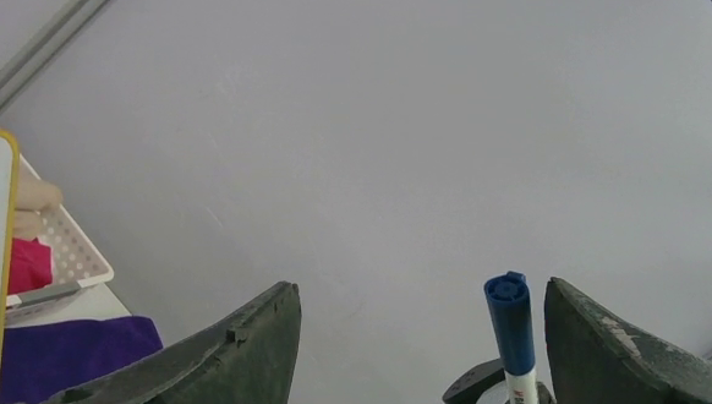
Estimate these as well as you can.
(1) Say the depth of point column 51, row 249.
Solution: About 72.9 centimetres.
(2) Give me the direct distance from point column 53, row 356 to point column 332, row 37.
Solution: Estimated: 54.4 centimetres.
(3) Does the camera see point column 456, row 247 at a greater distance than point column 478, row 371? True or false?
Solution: true
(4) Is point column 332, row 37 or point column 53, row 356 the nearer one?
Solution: Point column 53, row 356.
